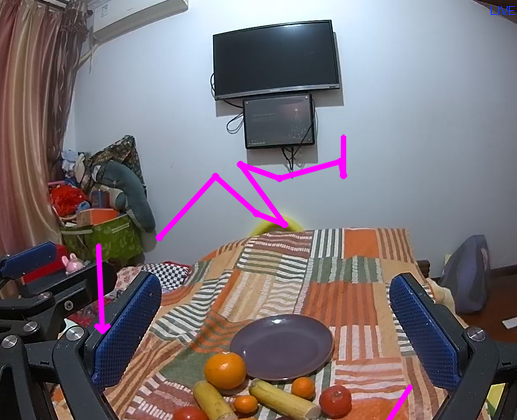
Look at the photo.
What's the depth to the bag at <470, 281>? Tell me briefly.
It's 1.14 metres away.
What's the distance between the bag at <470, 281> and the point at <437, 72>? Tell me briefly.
Looks like 1.25 metres.
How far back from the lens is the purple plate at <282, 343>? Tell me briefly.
0.48 metres.
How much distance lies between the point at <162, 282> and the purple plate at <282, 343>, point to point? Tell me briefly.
Somewhere around 0.75 metres.
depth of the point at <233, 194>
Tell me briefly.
The camera is 1.68 metres from the point at <233, 194>.
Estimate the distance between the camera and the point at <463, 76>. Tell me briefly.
1.19 metres or so.
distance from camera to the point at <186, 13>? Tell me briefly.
Around 1.49 metres.
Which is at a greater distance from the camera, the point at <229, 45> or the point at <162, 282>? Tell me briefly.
Probably the point at <229, 45>.
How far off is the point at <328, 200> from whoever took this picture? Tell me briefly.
It's 1.56 metres away.
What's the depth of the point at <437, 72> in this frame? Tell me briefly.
Looks like 1.24 metres.
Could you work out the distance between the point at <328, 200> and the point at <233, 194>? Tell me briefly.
My estimate is 0.58 metres.
